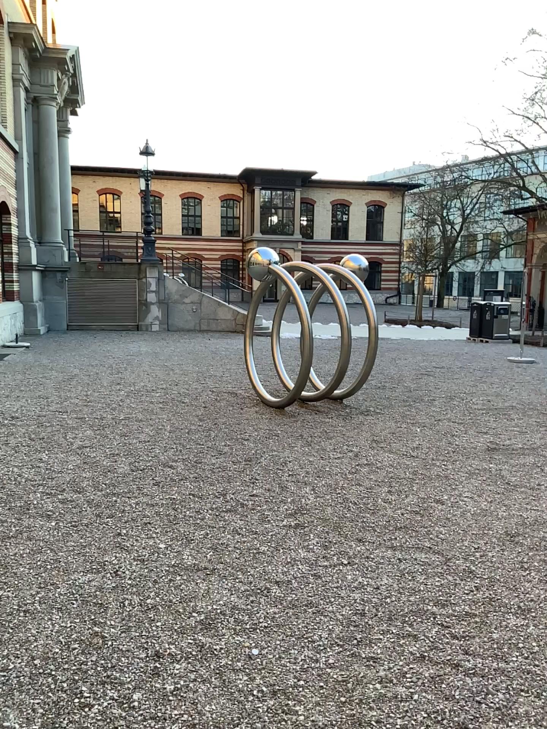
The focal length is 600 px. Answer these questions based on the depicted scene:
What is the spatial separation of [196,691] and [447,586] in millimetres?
1569

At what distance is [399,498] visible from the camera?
4645mm

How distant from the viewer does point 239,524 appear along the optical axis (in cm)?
412

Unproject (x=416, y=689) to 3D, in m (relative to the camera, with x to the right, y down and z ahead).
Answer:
(0.59, 1.37, 2.47)

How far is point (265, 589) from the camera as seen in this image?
3252mm

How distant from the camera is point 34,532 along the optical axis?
12.7 feet

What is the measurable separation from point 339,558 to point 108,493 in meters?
1.89

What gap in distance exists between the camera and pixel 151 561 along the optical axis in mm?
3527

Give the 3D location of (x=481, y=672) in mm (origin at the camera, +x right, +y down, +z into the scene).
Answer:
(898, 1356, 2590)

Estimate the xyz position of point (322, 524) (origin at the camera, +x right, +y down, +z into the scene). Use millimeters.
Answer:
(343, 1158, 4168)

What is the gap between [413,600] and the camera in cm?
318

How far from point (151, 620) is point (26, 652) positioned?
1.85 feet

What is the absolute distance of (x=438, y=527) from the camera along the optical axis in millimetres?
4156

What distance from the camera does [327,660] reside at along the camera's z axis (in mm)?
2656

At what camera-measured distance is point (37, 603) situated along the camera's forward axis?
306 cm
